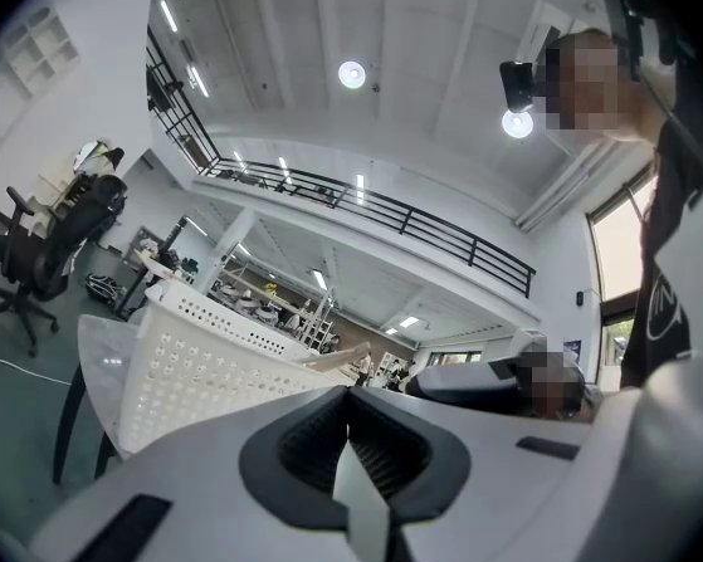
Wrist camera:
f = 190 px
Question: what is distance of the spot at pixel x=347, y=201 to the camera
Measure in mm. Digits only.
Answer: 3348

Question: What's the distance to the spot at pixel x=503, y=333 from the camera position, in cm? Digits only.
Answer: 303.8

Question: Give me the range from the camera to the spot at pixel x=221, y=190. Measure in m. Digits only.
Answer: 3.346

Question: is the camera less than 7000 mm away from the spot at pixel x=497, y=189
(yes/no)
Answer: Yes

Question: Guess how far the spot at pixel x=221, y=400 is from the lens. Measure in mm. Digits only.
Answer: 172

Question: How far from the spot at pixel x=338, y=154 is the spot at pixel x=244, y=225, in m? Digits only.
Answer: 3.130

